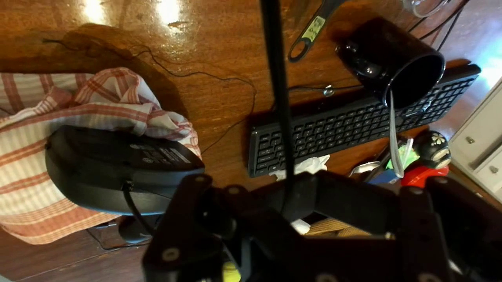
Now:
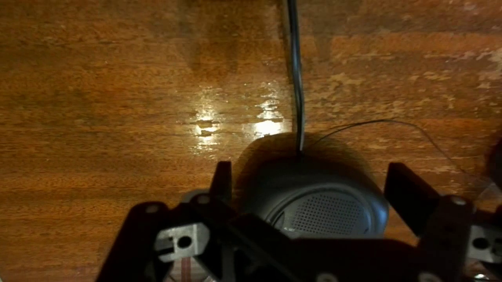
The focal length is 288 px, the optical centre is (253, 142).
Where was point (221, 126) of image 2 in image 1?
out of view
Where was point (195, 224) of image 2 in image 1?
on the gripper
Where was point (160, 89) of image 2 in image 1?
out of view
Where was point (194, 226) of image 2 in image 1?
moved
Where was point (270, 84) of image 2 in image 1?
out of view
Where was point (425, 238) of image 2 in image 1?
on the gripper
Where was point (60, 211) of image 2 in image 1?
out of view
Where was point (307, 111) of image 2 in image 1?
out of view
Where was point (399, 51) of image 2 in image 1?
out of view
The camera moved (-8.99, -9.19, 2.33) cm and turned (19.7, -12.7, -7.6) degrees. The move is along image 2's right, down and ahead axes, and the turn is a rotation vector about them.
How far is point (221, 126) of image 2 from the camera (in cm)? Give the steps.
In image 1: out of view, so can't triangulate
Depth ~ 24.1 cm
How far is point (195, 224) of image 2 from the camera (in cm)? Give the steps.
In image 1: it moves with the camera, so can't triangulate
Depth ~ 10.0 cm
